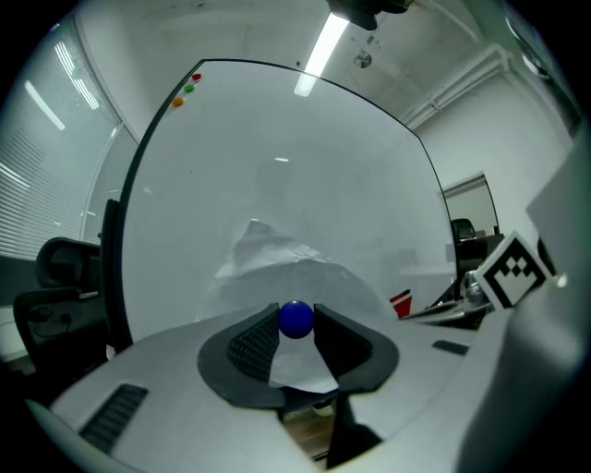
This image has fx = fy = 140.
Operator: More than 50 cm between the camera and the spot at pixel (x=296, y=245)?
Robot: Nope.
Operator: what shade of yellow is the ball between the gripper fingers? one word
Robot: Blue
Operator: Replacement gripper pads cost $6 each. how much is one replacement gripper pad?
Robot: One replacement gripper pad costs $6.
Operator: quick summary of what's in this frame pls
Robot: A wide-angle view of a black gripper with a small ball at its fingertips, facing a large whiteboard in an office-like room with a black chair on the left.
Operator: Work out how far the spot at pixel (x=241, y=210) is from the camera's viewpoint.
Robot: 19.0 cm.
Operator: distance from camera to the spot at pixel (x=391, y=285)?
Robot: 26.7 cm.
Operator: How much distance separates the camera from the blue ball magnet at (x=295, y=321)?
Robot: 9.2 cm.
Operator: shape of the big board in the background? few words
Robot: Roughly rectangular
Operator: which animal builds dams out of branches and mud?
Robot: Beavers build dams out of branches and mud.
